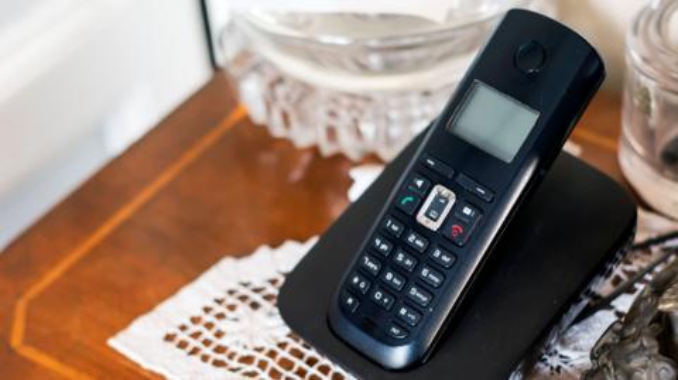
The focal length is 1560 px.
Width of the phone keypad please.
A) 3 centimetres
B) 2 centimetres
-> A
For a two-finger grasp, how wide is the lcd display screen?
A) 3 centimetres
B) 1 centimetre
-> A
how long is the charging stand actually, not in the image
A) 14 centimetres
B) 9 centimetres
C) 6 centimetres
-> A
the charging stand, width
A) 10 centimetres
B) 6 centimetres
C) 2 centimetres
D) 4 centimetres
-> A
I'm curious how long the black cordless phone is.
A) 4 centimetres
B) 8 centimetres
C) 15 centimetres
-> C
